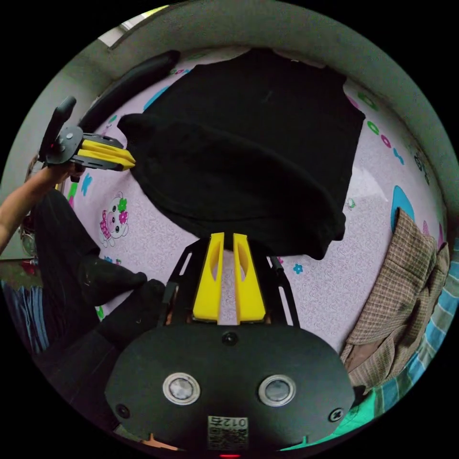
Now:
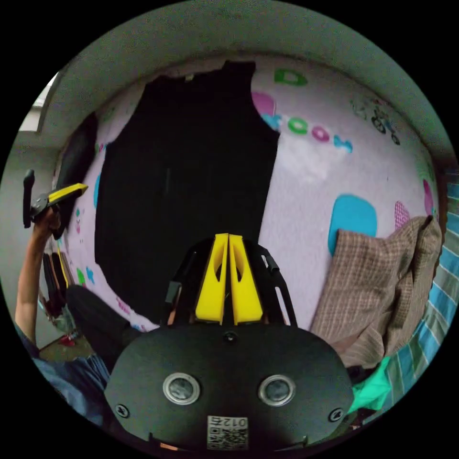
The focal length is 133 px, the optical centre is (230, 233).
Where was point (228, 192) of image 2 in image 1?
[326, 133]
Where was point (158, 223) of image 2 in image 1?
[240, 125]
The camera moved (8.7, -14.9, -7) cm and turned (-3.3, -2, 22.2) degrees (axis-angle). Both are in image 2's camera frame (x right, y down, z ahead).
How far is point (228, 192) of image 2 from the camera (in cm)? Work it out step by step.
Match in image 1: (326, 133)
Lens distortion: too large to triangulate
Depth ≈ 19.5 cm
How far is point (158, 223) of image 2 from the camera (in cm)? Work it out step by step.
Match in image 1: (240, 125)
Lens distortion: too large to triangulate
Depth ≈ 22.3 cm
